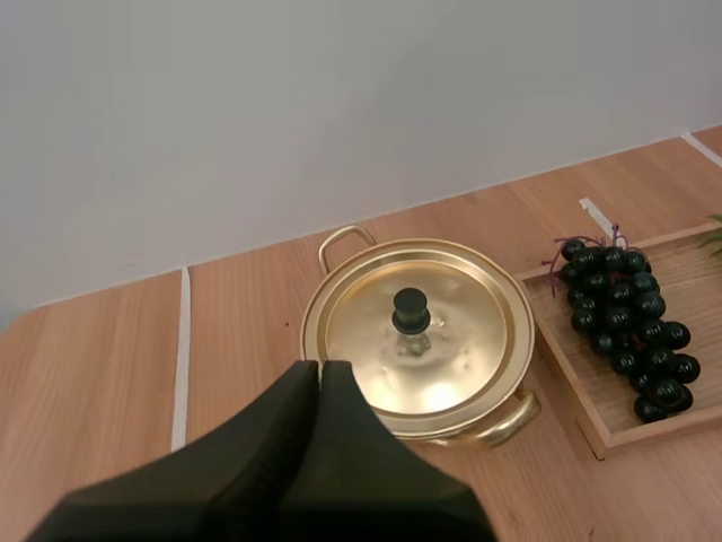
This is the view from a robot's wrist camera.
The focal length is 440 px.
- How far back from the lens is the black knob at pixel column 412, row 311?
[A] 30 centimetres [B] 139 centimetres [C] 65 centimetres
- A
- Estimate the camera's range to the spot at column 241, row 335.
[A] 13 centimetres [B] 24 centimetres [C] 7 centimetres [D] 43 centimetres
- D
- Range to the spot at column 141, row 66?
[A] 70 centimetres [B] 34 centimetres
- B
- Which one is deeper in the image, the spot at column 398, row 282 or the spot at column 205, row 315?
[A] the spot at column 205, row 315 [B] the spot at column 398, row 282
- A
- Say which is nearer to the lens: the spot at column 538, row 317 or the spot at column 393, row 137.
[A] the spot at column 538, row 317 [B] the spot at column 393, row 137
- A
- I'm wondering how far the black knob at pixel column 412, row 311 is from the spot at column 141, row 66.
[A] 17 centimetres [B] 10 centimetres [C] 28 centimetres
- C
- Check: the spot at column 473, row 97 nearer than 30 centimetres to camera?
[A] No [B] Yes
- A
